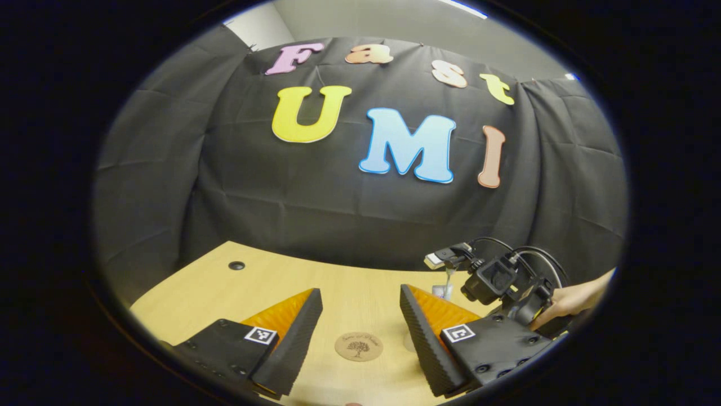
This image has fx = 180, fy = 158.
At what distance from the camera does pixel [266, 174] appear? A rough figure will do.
approximately 75 centimeters

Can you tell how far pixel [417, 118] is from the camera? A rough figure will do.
approximately 72 centimeters

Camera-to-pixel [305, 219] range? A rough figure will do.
approximately 78 centimeters

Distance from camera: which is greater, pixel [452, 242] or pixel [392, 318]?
pixel [452, 242]

